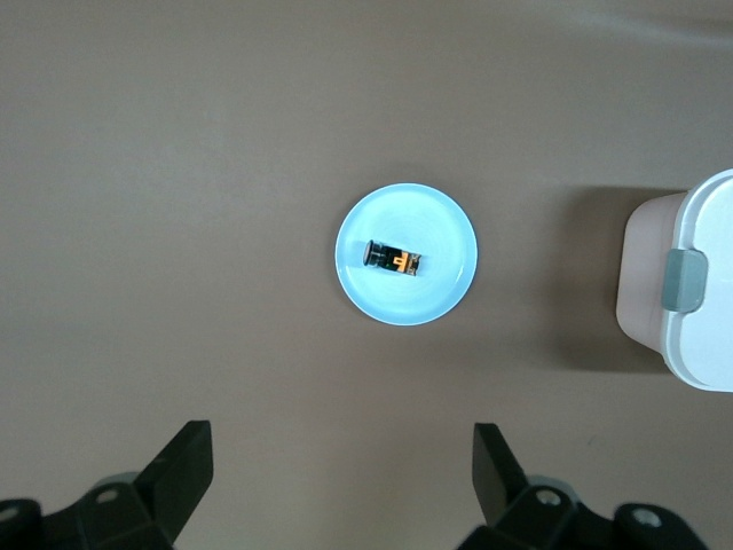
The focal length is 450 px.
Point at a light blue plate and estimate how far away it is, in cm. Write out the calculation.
Location: (416, 218)
Edge pixels: (335, 254), (477, 254)
Size in pixels = 477 − 335 = 142 px
Real size ≈ 18.7 cm
Distance from the camera = focal length × real size / size in pixels = 450 × 18.7 / 142 = 59.3 cm
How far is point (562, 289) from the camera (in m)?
0.610
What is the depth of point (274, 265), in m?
0.594
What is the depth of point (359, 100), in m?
0.572
